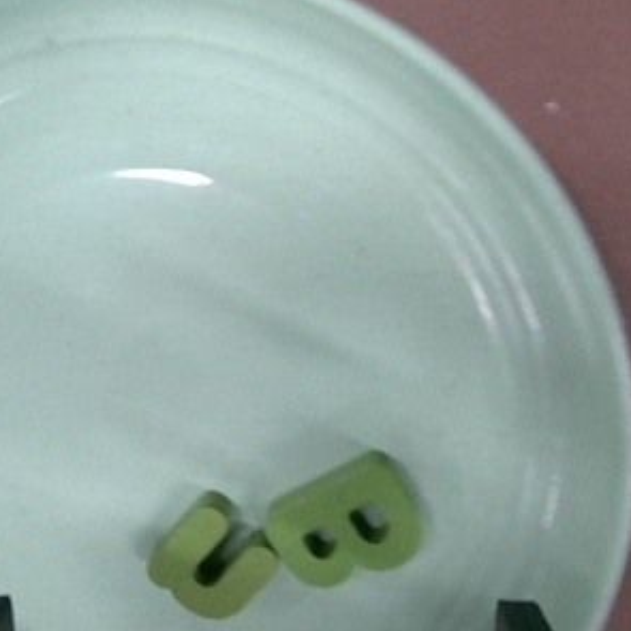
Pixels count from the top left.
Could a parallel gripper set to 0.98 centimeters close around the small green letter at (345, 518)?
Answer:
nope
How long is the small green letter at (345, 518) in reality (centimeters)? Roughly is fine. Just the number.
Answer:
3
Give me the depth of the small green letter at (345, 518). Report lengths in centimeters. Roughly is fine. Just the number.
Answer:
18
